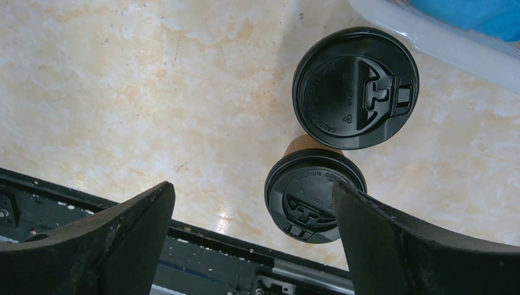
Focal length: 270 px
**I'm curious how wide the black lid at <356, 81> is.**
That'd be about 0.084 meters.

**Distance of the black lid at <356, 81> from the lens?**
Approximately 0.183 meters.

